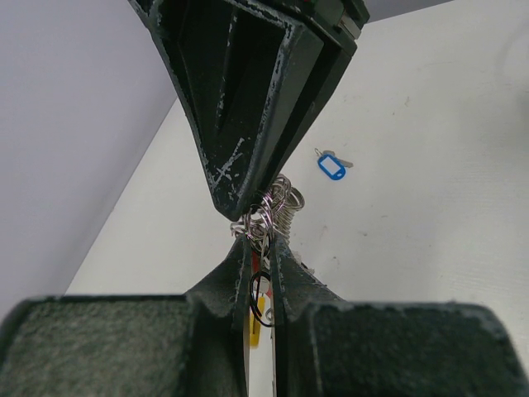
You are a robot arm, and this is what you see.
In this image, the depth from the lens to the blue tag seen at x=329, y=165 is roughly 439 millimeters.
